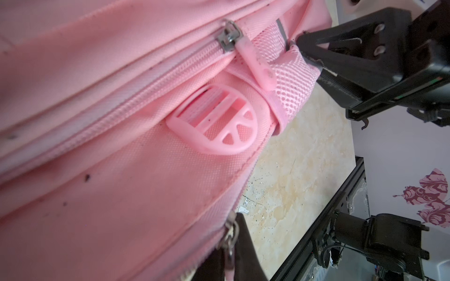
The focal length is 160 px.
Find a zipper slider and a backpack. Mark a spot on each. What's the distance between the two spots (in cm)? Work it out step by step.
Zipper slider: at (232, 39), depth ≈ 8.6 cm
Backpack: at (150, 93), depth ≈ 7.0 cm
Gap across the image ≈ 4.8 cm
Depth gap = 8.6 − 7.0 = 1.6 cm
Straight-line distance = √(gap across the image² + depth gap²) = √(4.8² + 1.6²) = 5.1 cm
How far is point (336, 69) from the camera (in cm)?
13.3
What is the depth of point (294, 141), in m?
0.316
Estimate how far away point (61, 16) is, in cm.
6.4
